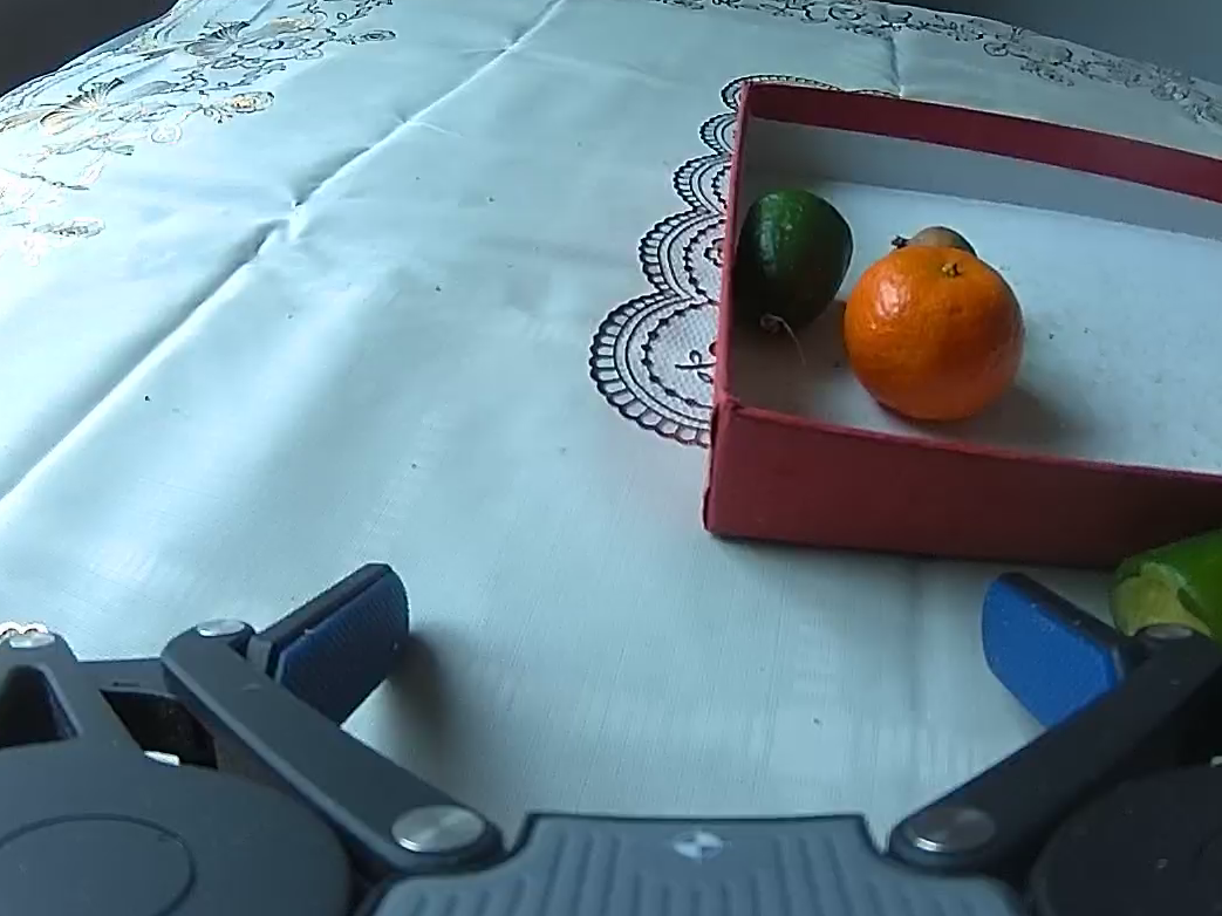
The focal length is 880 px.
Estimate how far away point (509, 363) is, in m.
0.213
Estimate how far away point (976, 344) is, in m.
0.188
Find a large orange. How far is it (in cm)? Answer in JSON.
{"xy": [932, 325], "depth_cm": 18.7}
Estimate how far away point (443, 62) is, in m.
0.399
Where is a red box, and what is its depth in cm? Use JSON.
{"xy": [1219, 319], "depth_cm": 26.2}
